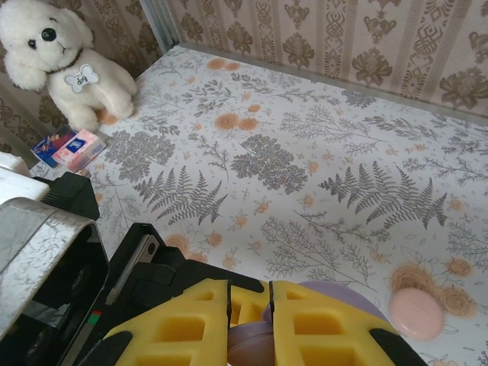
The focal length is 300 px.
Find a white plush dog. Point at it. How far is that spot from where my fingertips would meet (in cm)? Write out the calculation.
Where the fingertips would meet: at (249, 296), depth ≈ 9.3 cm
White plush dog: at (57, 57), depth ≈ 47.9 cm
Forward = object depth − fingertip depth = 47.9 − 9.3 = 38.6 cm
Right of the fingertips ≈ -30.8 cm
Down from the fingertips ≈ -23.9 cm
Straight-line distance = √(forward² + right² + down²) = √(38.6² + (-30.8)² + (-23.9)²) = 54.9 cm
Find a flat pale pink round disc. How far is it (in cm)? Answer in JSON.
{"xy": [415, 313], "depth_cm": 29.1}
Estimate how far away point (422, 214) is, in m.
0.366
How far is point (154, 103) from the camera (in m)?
0.592
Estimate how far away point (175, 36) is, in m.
0.744
